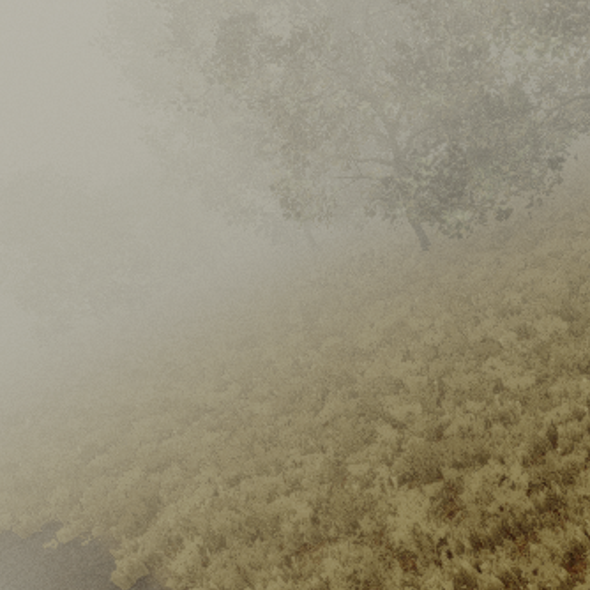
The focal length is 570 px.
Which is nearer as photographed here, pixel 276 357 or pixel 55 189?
pixel 276 357

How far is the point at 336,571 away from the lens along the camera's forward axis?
665 cm

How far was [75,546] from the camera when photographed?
11441 mm

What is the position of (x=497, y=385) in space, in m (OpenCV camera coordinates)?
(3.57, 1.60, 9.46)

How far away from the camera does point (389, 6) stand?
22562 mm

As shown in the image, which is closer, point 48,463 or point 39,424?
point 48,463

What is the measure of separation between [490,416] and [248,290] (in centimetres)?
2521

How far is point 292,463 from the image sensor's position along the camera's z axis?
9.90 meters

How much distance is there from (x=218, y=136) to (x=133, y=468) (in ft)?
73.9

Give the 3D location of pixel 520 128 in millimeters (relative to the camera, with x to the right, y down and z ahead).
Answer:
(7764, -5749, 18343)

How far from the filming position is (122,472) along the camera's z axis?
13.4m

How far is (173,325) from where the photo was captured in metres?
32.0

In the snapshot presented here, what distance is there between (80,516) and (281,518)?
19.8 feet

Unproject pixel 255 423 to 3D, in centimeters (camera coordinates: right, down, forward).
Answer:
(-72, 265, 1203)

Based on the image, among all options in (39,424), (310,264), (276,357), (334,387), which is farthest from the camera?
(310,264)

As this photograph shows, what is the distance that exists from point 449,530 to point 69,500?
370 inches

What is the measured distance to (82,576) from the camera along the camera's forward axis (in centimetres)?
1016

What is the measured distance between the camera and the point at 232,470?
10491 millimetres

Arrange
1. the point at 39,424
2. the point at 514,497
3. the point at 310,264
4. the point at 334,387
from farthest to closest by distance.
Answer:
the point at 310,264, the point at 39,424, the point at 334,387, the point at 514,497

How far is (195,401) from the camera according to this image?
1531cm
